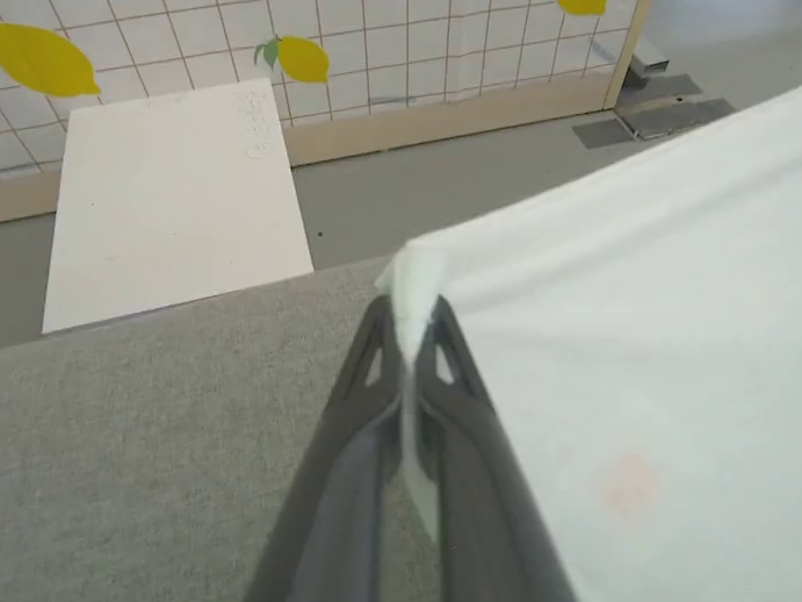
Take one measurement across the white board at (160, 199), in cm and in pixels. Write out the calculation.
Real size ≈ 22.6 cm
Endpoints: (56, 222), (290, 171)
Size in the image = √((290 − 56)² + (222 − 171)²) = 239 px
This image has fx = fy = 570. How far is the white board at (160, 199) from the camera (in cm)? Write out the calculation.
Depth = focal length × real size ÷ size in the image = 570 × 22.6 ÷ 239 = 53.9 cm
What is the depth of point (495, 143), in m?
0.81
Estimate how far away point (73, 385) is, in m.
0.19
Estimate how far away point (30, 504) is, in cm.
16.3
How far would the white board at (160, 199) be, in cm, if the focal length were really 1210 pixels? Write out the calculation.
Depth = focal length × real size ÷ size in the image = 1210 × 22.6 ÷ 239 = 114.4 cm
